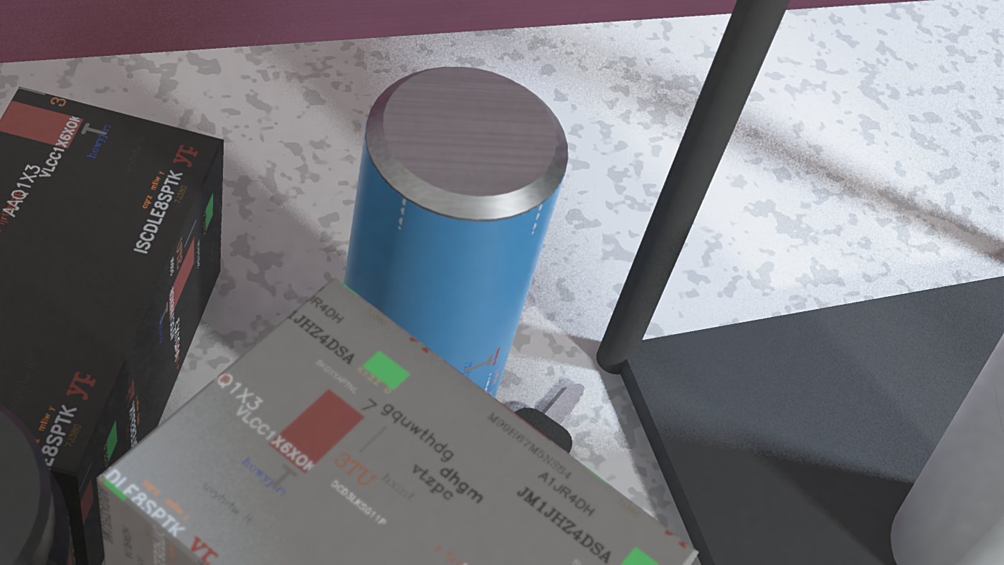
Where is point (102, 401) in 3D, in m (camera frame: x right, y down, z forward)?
(-0.105, 0.031, 0.378)

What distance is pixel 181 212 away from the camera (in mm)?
420

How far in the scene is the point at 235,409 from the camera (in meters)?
0.273

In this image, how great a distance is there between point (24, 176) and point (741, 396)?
9.48 inches

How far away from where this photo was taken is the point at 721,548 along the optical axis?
1.480 feet

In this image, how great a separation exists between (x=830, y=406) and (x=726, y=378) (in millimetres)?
37

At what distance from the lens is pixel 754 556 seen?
0.451 meters

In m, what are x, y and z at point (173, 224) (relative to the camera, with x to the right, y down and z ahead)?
(-0.095, -0.017, 0.417)

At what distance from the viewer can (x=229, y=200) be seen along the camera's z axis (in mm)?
513

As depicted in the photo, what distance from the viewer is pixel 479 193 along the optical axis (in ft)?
1.169

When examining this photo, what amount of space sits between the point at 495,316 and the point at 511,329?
19 millimetres

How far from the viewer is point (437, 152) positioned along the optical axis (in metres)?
0.362

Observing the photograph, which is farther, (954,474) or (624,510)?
(954,474)

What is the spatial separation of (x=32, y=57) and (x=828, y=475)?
0.417 metres

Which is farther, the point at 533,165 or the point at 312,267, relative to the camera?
the point at 312,267

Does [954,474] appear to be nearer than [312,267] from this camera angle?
Yes

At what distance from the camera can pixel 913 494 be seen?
0.447 metres
